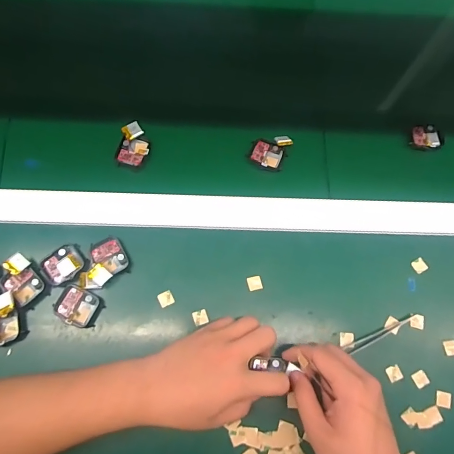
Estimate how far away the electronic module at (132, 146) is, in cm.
45.5
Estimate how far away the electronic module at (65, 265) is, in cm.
40.5
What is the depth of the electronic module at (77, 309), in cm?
39.8
